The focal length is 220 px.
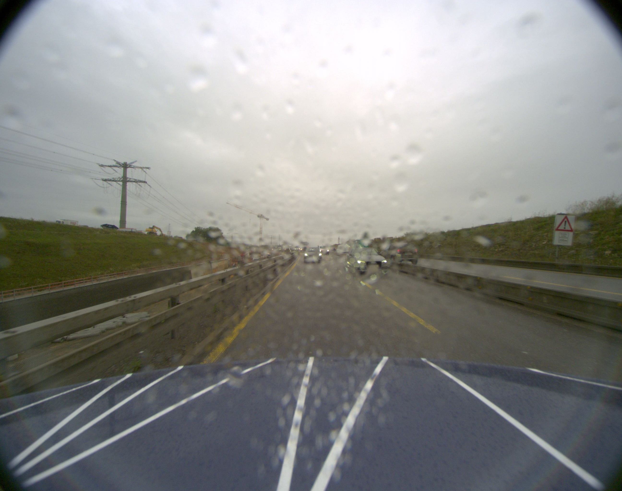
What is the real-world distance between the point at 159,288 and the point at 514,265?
6793cm

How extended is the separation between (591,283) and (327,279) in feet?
34.1

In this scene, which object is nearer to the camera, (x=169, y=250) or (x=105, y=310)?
(x=105, y=310)

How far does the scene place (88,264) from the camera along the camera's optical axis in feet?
147

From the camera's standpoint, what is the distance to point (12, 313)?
2902cm

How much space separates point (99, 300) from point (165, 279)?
18.7 metres

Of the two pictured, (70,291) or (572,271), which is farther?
(70,291)

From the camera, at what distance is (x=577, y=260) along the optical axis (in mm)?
15523

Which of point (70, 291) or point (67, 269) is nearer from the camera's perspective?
point (70, 291)

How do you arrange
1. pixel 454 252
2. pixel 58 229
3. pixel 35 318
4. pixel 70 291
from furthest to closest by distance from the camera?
pixel 58 229 > pixel 70 291 > pixel 35 318 > pixel 454 252

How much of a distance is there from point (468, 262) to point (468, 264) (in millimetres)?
795

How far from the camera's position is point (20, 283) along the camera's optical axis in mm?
32952

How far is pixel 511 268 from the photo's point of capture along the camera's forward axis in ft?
44.9

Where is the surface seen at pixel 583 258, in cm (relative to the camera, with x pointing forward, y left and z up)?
(1548, -1926, -72)

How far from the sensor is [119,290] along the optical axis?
44.9m

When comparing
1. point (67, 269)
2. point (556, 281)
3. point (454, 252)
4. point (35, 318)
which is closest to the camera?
point (556, 281)

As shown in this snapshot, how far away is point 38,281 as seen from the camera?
3466 cm

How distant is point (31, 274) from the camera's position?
3529cm

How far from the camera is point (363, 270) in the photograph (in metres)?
11.9

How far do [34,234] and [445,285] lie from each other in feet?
230

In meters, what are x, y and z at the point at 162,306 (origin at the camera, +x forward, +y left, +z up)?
(3.17, 2.17, -0.86)

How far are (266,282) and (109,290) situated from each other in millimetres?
50349

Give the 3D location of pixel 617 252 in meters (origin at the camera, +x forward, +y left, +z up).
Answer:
(14.47, -20.20, -0.28)
